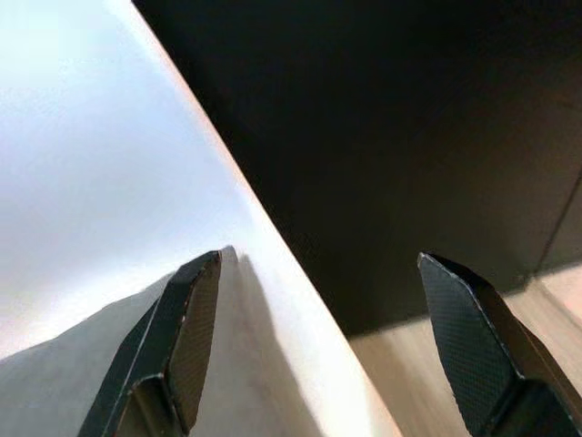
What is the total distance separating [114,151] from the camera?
0.309 metres

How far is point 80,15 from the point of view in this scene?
0.258 meters

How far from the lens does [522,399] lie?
68mm

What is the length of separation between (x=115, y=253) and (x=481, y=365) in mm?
349

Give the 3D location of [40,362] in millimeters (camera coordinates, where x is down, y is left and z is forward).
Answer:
(124, 207, 304)

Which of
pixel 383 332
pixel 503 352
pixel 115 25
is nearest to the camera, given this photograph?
pixel 503 352

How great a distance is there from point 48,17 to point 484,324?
319 mm

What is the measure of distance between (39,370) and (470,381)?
0.333 m

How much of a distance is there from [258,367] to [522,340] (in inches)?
9.05

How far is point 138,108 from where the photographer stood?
295 mm

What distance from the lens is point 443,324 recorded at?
0.316 ft

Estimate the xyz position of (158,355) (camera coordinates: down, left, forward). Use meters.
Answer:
(0.027, 0.025, 0.069)

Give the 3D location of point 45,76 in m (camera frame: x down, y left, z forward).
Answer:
(-0.102, 0.182, 0.272)

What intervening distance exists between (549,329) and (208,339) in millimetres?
890

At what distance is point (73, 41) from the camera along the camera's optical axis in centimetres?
26.5

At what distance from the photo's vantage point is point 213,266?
0.105 m

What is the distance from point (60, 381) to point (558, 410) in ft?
1.038

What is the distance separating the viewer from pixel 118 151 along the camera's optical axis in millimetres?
310

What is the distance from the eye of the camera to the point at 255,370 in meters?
0.268

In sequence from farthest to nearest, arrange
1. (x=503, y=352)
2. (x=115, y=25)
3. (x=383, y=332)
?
(x=383, y=332), (x=115, y=25), (x=503, y=352)

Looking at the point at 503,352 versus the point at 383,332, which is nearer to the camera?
the point at 503,352

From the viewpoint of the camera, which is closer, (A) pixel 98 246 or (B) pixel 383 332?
(A) pixel 98 246
